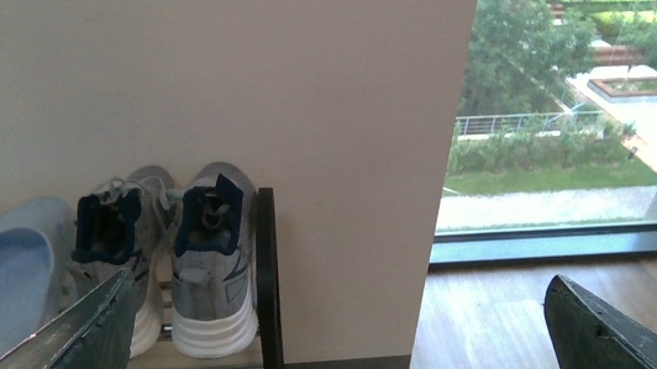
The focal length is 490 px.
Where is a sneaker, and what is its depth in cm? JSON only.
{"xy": [215, 320], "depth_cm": 48.4}
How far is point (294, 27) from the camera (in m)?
0.554
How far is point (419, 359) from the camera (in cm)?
104.0
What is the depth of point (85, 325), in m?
0.080
